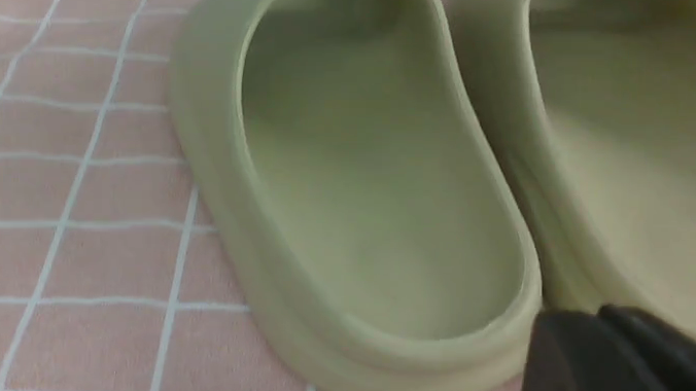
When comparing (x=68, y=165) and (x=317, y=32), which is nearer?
(x=68, y=165)

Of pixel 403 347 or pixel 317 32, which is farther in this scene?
pixel 317 32

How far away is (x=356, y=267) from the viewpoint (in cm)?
30.6

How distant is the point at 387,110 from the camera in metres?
0.370

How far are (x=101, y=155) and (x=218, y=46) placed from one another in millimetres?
73

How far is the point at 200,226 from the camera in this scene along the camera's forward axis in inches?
13.56

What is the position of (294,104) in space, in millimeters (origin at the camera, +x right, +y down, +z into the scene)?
(-22, -38, 385)

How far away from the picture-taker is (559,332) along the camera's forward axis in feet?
0.366

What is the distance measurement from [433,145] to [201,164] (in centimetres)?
8.6

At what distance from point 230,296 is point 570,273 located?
0.110 meters

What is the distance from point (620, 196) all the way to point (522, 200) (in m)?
0.035

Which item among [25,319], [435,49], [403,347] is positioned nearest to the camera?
[403,347]

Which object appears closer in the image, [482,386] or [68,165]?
[482,386]

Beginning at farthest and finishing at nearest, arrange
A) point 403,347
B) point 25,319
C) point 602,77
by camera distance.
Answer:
point 602,77 → point 25,319 → point 403,347

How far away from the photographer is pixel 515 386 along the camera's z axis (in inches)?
11.36

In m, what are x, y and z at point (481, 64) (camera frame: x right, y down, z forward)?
(0.051, -0.051, 0.367)

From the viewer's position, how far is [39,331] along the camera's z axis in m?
0.302

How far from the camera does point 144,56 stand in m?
0.439

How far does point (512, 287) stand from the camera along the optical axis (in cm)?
28.6

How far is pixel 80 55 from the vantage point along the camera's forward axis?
438 millimetres

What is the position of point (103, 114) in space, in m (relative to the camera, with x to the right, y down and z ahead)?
(-0.108, -0.036, 0.402)

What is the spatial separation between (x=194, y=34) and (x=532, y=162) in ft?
0.491
